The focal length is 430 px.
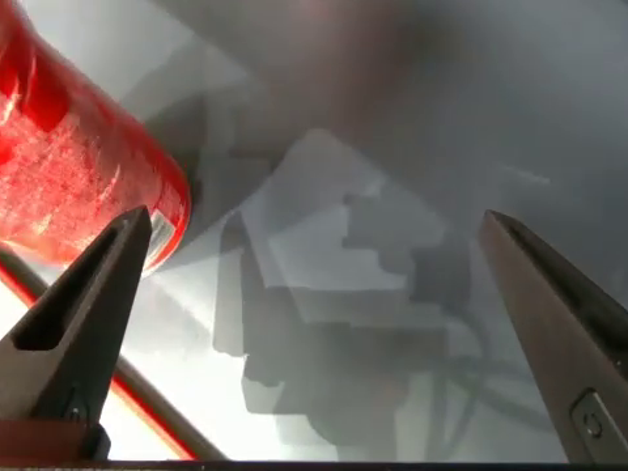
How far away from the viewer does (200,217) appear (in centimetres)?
20.9

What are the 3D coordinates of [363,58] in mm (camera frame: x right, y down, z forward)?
(26, -97, 236)

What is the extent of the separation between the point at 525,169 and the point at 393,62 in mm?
89

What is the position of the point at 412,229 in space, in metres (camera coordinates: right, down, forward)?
(0.048, -0.003, 0.214)

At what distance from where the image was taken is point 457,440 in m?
0.192

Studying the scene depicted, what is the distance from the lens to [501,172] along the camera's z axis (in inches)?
8.81

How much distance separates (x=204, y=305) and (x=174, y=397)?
1.66 inches

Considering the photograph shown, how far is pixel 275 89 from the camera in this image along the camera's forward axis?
22.8 cm

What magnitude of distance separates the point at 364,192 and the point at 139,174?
11.1cm

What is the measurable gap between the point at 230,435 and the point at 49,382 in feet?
0.444

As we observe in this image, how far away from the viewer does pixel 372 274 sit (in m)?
0.207

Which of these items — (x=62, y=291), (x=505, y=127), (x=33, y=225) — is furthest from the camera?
(x=505, y=127)

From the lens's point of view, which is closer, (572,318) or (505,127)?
(572,318)

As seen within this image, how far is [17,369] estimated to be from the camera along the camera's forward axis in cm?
6.8

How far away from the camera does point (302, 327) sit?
0.199 meters

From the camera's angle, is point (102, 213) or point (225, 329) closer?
point (102, 213)

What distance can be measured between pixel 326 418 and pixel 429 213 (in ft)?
0.355

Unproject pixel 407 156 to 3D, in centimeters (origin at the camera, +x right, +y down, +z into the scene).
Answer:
(4.8, -4.1, 22.3)

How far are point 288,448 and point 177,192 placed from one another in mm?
121

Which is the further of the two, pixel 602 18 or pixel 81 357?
pixel 602 18

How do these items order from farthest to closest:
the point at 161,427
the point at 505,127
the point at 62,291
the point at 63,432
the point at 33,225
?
the point at 505,127
the point at 161,427
the point at 33,225
the point at 62,291
the point at 63,432

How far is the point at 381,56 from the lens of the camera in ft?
0.776

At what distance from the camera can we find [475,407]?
7.70 inches
